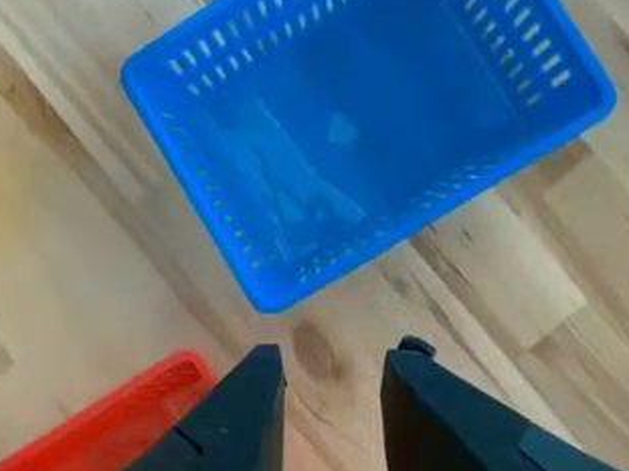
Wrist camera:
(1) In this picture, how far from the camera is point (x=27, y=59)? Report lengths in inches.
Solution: 12.0in
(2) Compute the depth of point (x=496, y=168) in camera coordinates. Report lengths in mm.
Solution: 245mm
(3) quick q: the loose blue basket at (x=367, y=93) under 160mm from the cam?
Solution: no
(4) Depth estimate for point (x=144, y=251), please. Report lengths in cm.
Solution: 30.1cm
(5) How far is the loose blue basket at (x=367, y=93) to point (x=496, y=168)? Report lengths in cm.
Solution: 7.9cm
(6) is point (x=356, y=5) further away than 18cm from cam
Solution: yes
